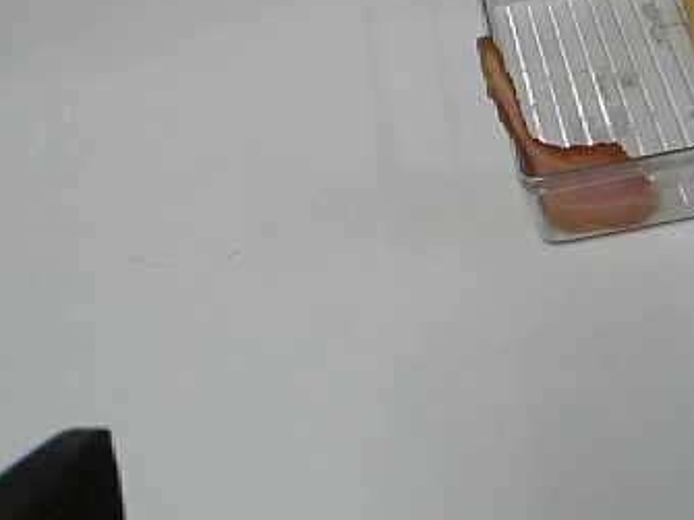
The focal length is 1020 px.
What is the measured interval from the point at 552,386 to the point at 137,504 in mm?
168

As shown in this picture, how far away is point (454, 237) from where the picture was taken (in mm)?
461

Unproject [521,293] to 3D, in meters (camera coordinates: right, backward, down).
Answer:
(0.074, -0.433, 0.014)

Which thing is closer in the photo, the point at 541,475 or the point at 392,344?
the point at 541,475

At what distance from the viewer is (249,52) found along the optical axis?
57.1 centimetres

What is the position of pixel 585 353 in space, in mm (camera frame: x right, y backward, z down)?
(96, -408, 38)

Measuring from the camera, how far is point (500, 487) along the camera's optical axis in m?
0.380

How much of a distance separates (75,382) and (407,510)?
16.1cm

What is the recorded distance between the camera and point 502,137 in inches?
19.38

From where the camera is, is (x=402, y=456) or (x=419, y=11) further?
(x=419, y=11)

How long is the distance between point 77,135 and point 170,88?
54 mm

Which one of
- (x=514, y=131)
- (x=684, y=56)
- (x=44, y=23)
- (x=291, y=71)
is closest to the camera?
(x=514, y=131)

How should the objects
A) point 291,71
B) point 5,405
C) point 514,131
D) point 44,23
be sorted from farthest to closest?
point 44,23
point 291,71
point 5,405
point 514,131

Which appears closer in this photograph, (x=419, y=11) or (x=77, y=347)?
(x=77, y=347)

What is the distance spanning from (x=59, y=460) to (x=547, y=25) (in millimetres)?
469

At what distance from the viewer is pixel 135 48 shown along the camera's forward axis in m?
0.593

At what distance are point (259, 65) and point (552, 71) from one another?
160 millimetres

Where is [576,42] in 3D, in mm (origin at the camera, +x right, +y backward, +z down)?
(120, -522, -114)

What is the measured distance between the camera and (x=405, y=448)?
40.0cm

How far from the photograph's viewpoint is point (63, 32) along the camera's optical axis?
615mm

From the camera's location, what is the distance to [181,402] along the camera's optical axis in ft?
1.434

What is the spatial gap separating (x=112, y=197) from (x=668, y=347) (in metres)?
0.280

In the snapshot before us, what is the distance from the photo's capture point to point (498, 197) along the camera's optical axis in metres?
0.469
